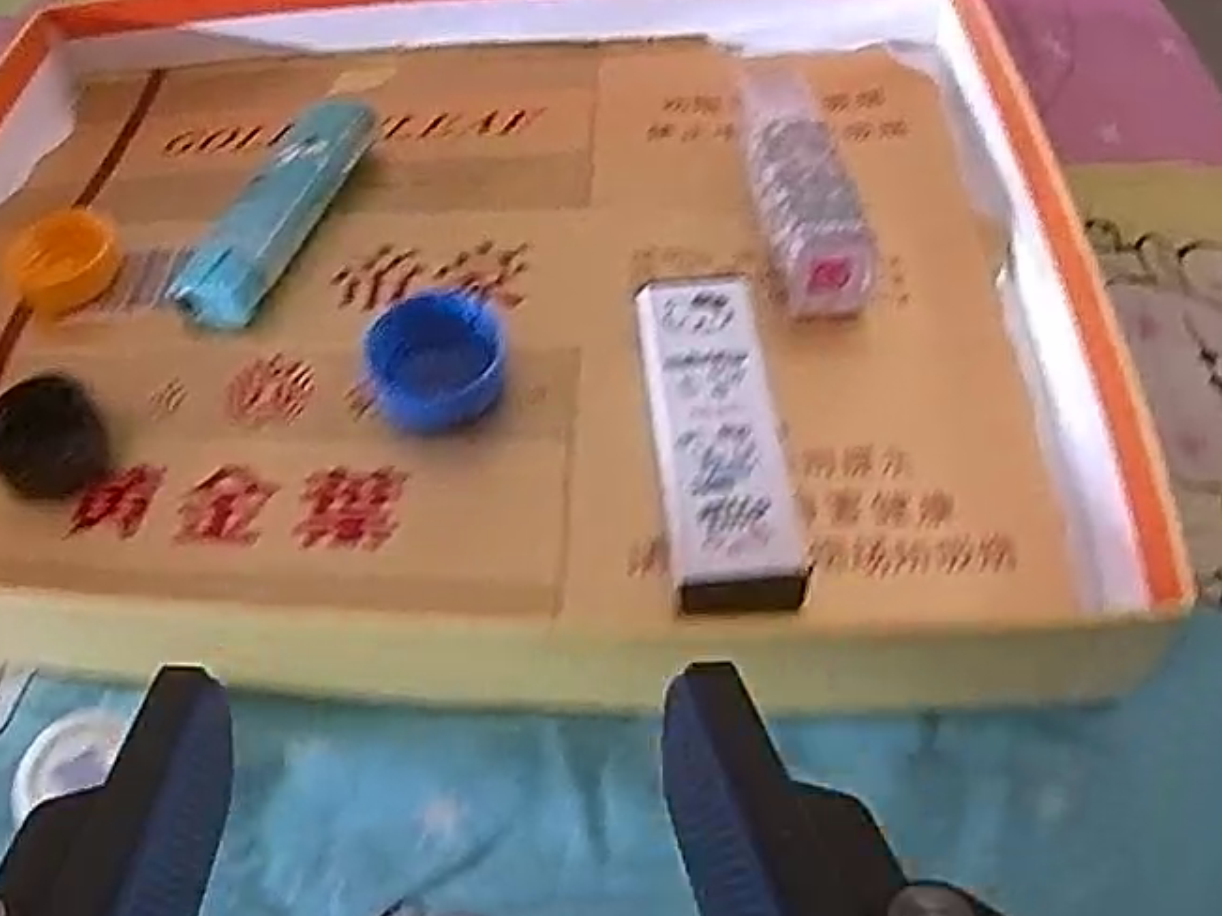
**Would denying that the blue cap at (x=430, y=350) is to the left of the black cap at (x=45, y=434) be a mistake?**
No

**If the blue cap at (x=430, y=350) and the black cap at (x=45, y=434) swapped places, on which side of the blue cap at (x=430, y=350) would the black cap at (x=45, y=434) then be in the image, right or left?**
Right

